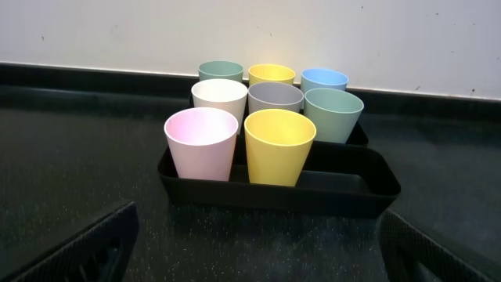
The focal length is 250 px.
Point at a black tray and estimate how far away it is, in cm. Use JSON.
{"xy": [321, 194], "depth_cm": 26.8}
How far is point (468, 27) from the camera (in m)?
0.47
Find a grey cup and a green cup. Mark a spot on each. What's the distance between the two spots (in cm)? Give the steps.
Grey cup: at (272, 95), depth ≈ 37.2 cm
Green cup: at (223, 70), depth ≈ 43.7 cm
Gap in the image plane ≈ 9.5 cm
Depth gap = 43.7 - 37.2 = 6.5 cm
Straight-line distance = √(gap in the image plane² + depth gap²) = √(9.5² + 6.5²) = 11.5 cm
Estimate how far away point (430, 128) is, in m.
0.48
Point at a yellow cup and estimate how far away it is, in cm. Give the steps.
Position in the image: (280, 130)
Opposite edges: (275, 184), (281, 110)
Span in pixels = √((281 - 275)² + (184 - 110)²) = 74 px
Real span ≈ 8.5 cm
Depth = focal length · real span / span in pixels = 250 · 8.5 / 74 = 28.7 cm
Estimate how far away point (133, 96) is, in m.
0.50
